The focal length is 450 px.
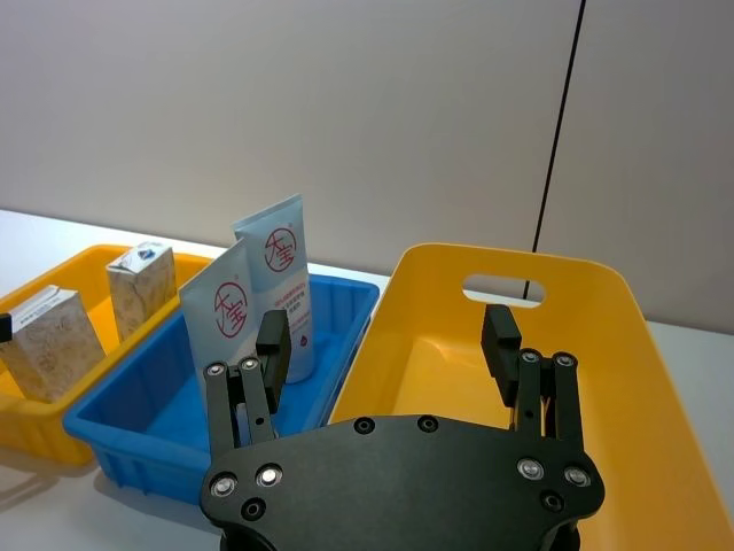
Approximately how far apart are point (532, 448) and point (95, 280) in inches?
22.07

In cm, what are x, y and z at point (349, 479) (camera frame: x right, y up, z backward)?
(-0.5, -4.9, -10.6)

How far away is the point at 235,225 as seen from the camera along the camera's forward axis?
1.101 feet

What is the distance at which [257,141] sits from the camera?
1.829 ft

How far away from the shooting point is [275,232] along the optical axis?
1.193 ft

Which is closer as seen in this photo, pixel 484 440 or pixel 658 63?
pixel 484 440

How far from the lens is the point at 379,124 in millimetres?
493

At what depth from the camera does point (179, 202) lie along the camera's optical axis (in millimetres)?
655

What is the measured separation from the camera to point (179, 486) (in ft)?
1.019

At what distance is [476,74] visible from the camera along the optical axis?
0.433 metres

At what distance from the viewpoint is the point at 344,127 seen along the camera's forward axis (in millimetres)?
509

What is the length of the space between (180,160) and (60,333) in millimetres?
318

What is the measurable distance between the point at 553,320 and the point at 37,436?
1.471 feet

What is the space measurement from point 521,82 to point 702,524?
365 millimetres

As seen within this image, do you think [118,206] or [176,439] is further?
[118,206]

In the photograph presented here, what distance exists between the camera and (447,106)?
0.457 metres

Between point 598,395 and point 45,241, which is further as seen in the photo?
point 45,241

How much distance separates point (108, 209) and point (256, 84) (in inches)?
14.37

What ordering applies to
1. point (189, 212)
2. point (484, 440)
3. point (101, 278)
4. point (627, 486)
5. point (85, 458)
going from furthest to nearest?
1. point (189, 212)
2. point (101, 278)
3. point (85, 458)
4. point (627, 486)
5. point (484, 440)

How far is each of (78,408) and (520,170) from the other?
0.444 metres

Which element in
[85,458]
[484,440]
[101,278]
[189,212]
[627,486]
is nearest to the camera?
[484,440]

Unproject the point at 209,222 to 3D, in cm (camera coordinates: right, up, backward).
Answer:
(-23.4, 7.4, -65.7)

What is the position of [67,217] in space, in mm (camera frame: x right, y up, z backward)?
(-511, 93, -755)
